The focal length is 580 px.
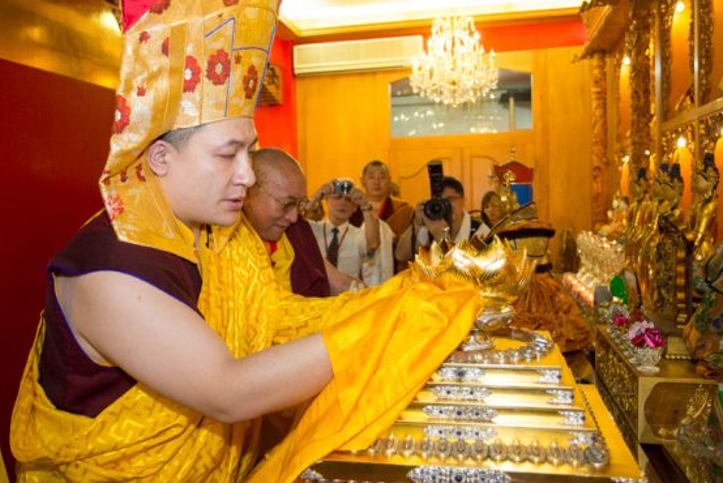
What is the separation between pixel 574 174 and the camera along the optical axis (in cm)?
789

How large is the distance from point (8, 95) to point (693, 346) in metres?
3.62

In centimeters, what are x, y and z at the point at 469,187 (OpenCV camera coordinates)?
(153, -77, 821)

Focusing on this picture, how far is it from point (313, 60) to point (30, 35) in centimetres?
536

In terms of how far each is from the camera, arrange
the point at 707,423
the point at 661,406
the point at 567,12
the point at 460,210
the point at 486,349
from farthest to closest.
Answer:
the point at 567,12
the point at 460,210
the point at 661,406
the point at 707,423
the point at 486,349

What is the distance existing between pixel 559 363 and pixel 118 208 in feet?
3.18

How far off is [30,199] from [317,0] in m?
5.28

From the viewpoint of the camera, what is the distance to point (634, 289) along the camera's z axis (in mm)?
3244

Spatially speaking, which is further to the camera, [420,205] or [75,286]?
[420,205]

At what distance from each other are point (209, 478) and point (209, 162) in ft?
2.33

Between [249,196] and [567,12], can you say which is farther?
[567,12]

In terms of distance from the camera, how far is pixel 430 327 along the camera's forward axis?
1.16 meters

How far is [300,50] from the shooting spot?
841 cm

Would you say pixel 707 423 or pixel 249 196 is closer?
pixel 707 423

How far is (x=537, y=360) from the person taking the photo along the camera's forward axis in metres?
1.26

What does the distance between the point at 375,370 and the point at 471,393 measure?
202mm

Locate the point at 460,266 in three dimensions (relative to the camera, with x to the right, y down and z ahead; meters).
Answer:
(0.23, 0.06, 1.33)

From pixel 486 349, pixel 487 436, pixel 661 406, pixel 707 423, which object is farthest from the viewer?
pixel 661 406

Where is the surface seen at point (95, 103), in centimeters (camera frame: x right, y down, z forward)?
(-180, -93, 390)

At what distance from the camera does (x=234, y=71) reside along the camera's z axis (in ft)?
3.87

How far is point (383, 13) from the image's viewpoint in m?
8.12

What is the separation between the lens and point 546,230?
4.40m

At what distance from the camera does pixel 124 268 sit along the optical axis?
1041mm
